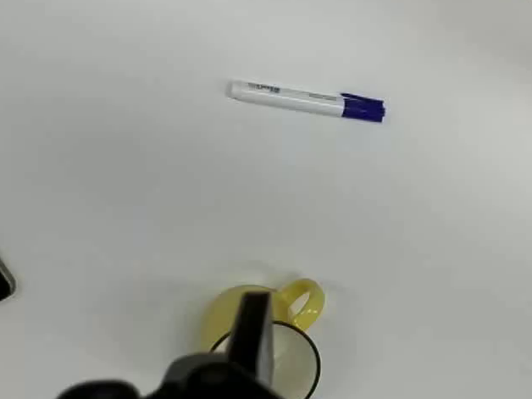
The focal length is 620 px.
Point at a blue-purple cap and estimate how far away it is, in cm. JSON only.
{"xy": [366, 109], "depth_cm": 53.1}
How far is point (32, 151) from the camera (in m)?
0.486
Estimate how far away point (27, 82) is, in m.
0.469
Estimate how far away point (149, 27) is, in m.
0.475
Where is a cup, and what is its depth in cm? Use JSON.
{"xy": [298, 363], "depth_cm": 53.9}
